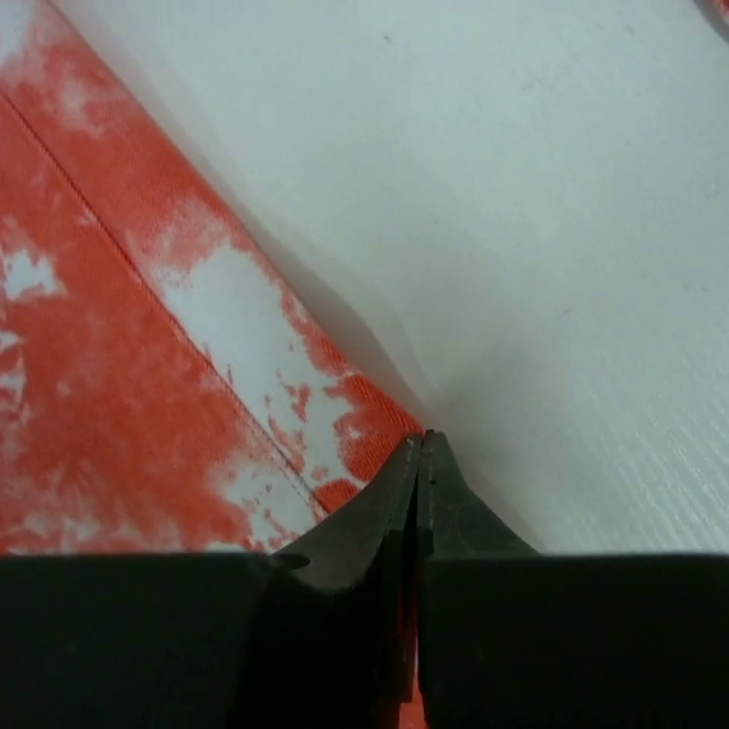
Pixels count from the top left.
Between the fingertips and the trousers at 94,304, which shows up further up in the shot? The trousers at 94,304.
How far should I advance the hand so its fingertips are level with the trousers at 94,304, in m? Around 0.047 m.
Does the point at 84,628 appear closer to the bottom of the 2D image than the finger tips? Yes.
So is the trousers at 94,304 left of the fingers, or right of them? Left.
